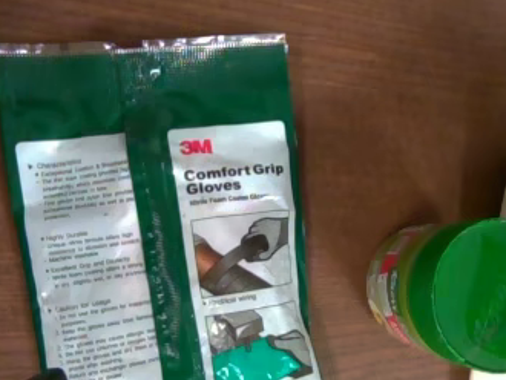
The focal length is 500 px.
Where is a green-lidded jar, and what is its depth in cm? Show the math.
Pixel: (468, 291)
Edges: (466, 222), (466, 365)
Size in pixels = 365 - 222 = 143 px
Real size ≈ 5.9 cm
Distance = focal length × real size / size in pixels = 500 × 5.9 / 143 = 20.6 cm
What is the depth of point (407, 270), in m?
0.223
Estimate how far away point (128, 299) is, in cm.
24.1
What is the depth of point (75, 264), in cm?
23.6
